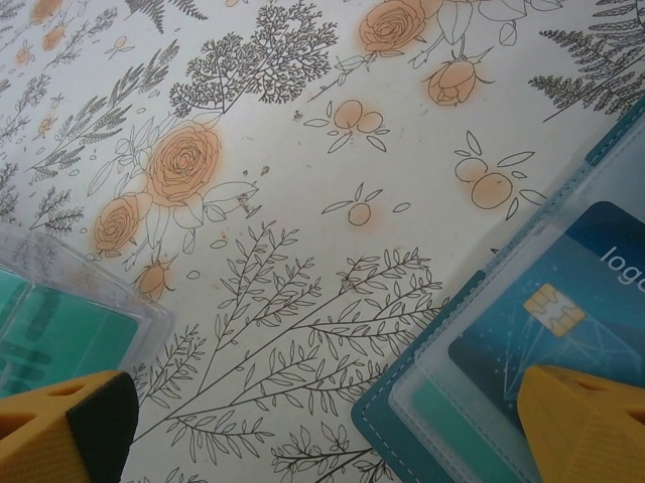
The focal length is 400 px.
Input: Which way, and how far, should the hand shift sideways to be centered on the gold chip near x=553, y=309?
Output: Maybe 58 mm right.
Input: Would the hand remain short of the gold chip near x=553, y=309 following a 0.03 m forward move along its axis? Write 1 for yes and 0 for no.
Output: 0
